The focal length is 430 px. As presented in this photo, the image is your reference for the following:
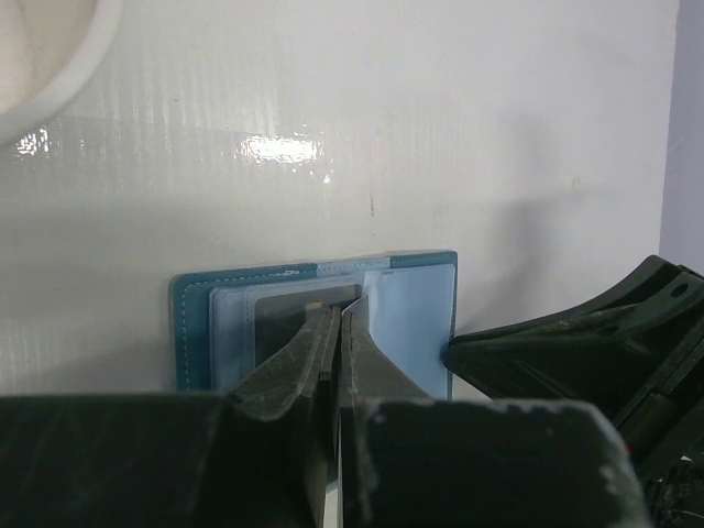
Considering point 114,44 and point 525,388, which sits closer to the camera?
point 114,44

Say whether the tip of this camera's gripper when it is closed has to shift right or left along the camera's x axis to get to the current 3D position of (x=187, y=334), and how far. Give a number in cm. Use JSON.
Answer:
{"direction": "left", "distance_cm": 5.2}

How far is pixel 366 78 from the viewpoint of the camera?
0.190 metres

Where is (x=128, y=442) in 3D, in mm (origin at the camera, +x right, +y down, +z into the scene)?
(-17, 13, 32)

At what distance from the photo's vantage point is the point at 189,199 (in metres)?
0.143

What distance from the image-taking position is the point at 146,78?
0.429ft

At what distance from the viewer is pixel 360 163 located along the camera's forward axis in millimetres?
192

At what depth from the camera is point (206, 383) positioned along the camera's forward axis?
0.493 ft

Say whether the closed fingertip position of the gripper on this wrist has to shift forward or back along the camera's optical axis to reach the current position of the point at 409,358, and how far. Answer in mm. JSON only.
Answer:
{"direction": "forward", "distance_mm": 73}

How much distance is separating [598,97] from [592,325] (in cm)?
25.3

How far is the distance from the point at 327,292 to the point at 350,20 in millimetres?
116

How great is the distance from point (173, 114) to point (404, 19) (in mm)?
125

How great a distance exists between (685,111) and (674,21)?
113 mm

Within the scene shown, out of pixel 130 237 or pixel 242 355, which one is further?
pixel 242 355

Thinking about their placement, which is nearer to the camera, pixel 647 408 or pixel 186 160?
pixel 186 160

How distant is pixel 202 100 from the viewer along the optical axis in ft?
0.468

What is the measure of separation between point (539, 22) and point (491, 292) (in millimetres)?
185

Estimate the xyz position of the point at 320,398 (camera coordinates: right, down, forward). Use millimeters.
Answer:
(-7, 26, 85)

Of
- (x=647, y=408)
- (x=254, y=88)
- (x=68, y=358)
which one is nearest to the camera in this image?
(x=68, y=358)

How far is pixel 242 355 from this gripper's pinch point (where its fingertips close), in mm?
41

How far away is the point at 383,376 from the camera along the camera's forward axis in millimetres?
87

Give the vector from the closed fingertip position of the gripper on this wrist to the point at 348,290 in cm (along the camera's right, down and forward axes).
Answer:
(0.1, -0.6, 4.1)

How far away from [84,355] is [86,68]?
8.2 cm

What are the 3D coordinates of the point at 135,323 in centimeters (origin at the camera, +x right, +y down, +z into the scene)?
(-7.0, 1.8, 13.5)

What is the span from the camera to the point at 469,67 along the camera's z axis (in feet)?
0.785

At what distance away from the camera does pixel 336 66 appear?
0.585 feet

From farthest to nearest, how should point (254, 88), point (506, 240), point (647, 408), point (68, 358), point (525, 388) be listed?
point (506, 240) → point (525, 388) → point (647, 408) → point (254, 88) → point (68, 358)
